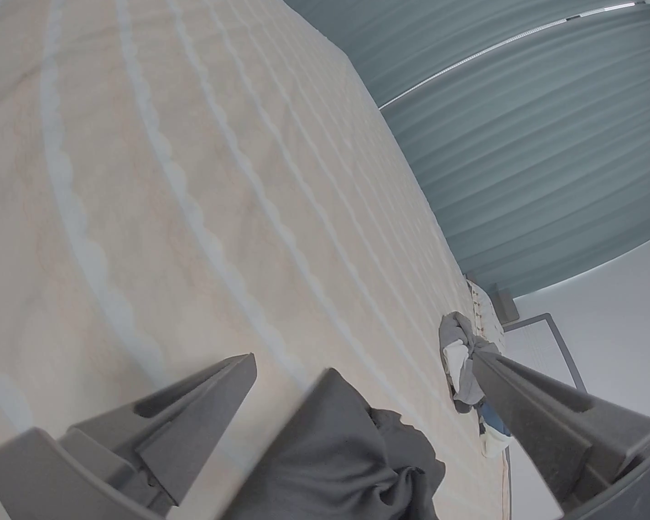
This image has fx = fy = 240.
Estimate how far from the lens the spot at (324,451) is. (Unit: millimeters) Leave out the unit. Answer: 155
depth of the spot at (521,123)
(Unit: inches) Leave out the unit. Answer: 38.4
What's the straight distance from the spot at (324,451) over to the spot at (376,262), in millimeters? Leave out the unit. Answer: 270
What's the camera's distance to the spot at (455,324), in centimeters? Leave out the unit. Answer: 52.9
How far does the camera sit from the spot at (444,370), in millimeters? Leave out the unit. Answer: 449
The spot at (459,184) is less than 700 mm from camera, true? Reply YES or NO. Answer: NO
